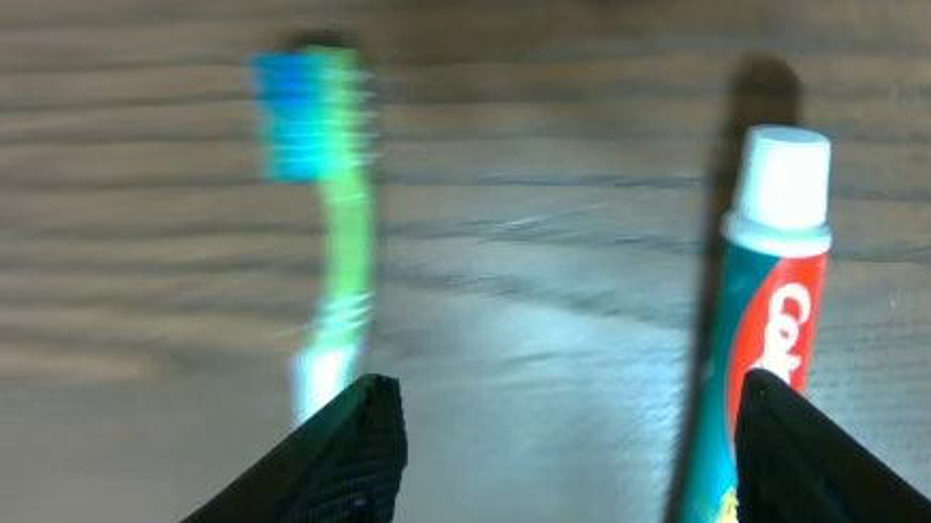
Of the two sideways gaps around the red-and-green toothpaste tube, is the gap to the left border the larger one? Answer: yes
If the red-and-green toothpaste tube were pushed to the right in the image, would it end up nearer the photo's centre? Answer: no
